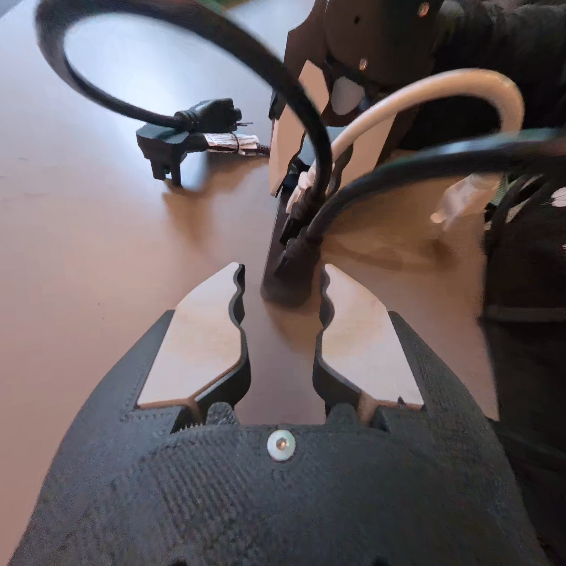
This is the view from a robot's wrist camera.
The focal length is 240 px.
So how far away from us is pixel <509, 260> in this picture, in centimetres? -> 23.1
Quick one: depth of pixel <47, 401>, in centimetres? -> 15.1
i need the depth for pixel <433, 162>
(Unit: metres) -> 0.064
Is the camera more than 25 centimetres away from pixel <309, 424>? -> no
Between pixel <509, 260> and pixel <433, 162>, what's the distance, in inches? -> 9.6
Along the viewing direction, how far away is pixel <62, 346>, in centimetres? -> 16.3
